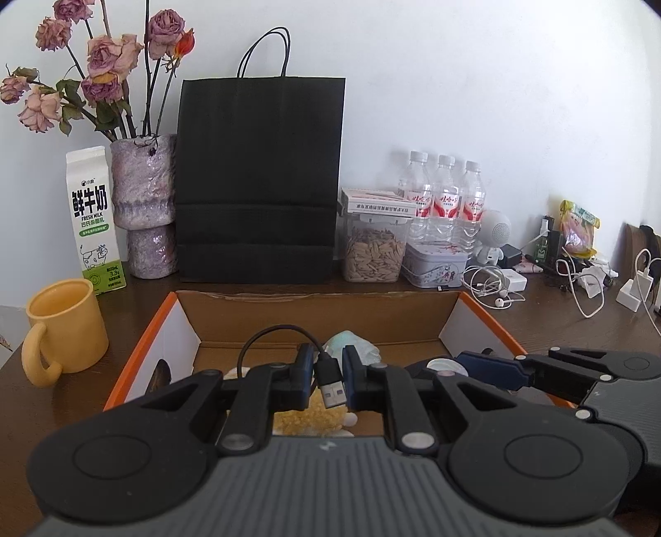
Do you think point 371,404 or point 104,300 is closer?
point 371,404

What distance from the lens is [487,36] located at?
45.1cm

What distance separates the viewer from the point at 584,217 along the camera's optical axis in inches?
24.81

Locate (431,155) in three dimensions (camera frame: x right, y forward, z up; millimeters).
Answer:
(200, 542, 233)

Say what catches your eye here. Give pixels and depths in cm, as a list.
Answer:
- plain white wall (455, 103): 51.5 cm
- dark brown wooden table (558, 326): 40.4 cm

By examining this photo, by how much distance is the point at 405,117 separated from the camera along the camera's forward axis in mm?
520

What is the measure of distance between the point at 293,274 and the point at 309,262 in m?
0.030

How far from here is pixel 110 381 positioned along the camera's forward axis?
0.249m

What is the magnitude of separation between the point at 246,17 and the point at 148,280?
1.672 ft

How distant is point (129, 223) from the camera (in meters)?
0.405

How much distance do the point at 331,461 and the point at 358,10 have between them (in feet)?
2.135

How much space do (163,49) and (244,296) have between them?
0.341m

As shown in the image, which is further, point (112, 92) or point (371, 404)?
point (112, 92)

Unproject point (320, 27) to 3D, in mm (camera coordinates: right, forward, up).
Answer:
(-14, 429, 454)

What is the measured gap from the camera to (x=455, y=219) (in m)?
0.567

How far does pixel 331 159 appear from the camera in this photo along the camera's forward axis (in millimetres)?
424

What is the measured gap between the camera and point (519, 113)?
1.741ft

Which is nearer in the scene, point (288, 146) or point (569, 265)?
point (288, 146)
